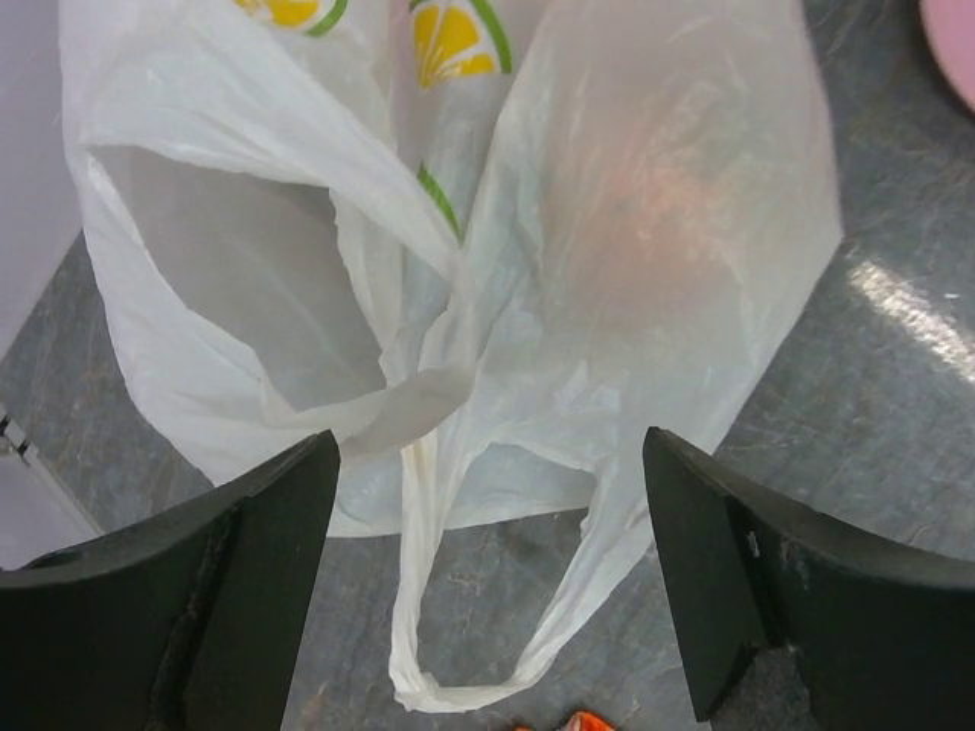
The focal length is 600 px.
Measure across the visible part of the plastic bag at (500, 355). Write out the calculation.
Physical size ≈ 24.1 cm
Opposite edges: (119, 355), (771, 355)
Size in pixels = 771 − 119 = 652 px
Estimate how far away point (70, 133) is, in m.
0.169
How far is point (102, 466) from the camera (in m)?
0.461
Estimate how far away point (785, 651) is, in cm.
7.8
